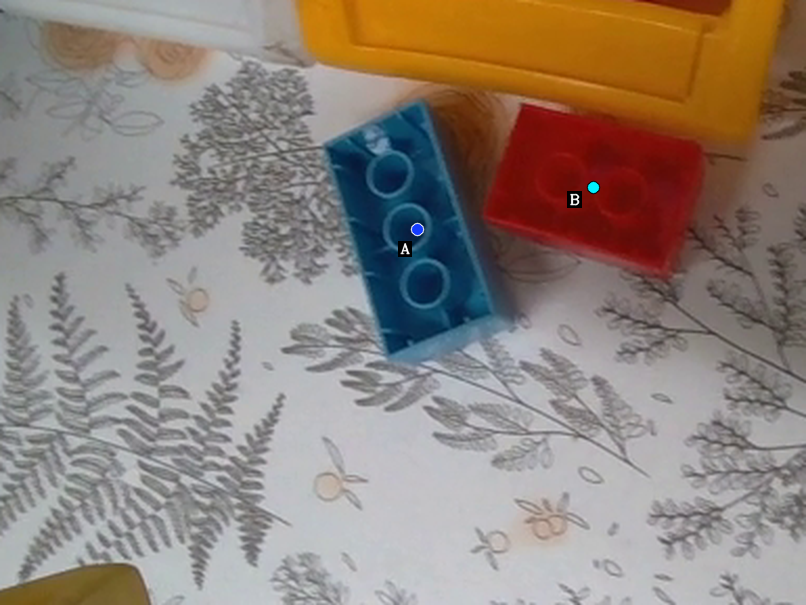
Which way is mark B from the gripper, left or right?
Right
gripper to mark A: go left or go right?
Left
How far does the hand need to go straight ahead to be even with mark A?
138 millimetres
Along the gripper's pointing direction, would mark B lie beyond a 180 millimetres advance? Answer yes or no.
No
